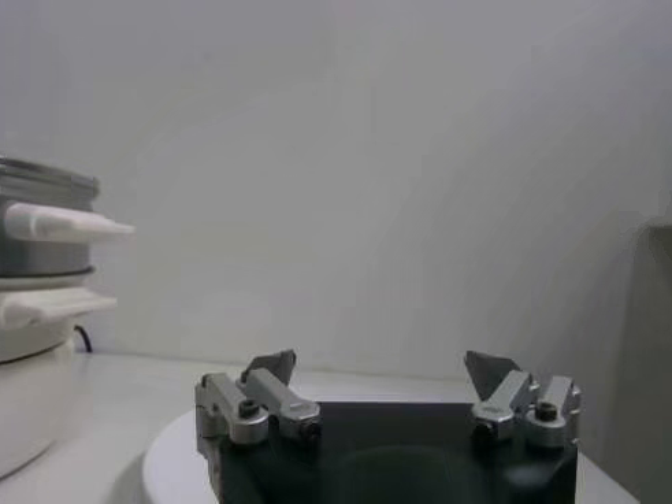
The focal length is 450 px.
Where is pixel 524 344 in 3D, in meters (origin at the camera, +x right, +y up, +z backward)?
(0.318, -0.155, -0.735)

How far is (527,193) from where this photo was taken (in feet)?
2.387

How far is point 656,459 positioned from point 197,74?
3.319ft

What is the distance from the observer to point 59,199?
35.3 centimetres

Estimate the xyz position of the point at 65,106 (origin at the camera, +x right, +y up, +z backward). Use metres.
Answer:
(-0.402, 0.216, -0.685)

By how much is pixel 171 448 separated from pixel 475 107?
638mm

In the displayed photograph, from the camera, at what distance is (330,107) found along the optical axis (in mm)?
700

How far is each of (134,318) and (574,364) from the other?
0.720 m

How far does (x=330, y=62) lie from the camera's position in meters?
0.698

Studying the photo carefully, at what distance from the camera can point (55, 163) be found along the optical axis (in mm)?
687

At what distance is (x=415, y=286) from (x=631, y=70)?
526 millimetres

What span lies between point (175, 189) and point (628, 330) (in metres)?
0.790

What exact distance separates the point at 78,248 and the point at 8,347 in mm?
96

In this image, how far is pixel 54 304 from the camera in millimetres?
324

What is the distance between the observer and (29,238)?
31.9 cm

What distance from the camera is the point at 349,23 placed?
0.698 metres

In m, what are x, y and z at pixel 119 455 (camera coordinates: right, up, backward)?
(-0.183, -0.173, -0.388)

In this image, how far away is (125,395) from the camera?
20.67 inches
